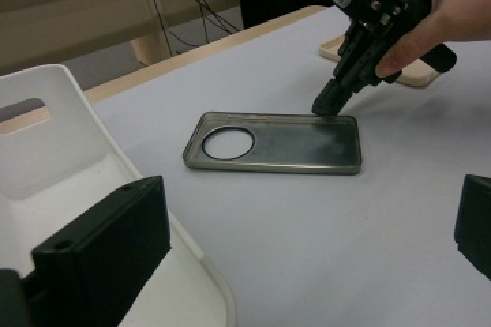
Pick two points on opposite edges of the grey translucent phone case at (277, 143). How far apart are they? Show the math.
Real size ≈ 17.2 cm
Endpoints: (190, 140), (359, 146)
Size in pixels = √((359 - 190)² + (146 - 140)²) = 169 px
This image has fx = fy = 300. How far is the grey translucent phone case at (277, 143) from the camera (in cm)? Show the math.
Distance from the camera = focal length × real size / size in pixels = 300 × 17.2 / 169 = 30.5 cm
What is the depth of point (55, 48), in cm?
133.8
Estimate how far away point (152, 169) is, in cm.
28.0
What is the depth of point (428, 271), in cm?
19.5
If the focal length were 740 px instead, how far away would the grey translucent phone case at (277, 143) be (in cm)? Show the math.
Distance from the camera = focal length × real size / size in pixels = 740 × 17.2 / 169 = 75.3 cm
